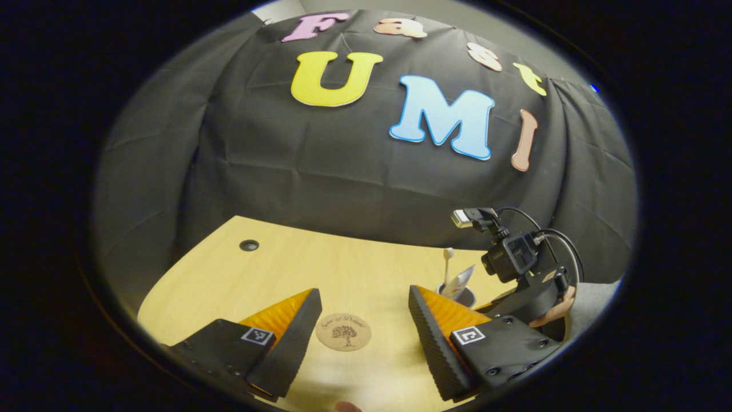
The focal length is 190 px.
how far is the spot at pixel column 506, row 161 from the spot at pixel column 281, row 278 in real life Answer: Somewhere around 0.946 m.
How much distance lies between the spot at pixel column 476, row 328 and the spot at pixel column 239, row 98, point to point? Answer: Roughly 0.960 m.
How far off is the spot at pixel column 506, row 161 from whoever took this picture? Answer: About 0.599 m from the camera.
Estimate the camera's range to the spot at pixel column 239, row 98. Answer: I'd say 0.493 m.
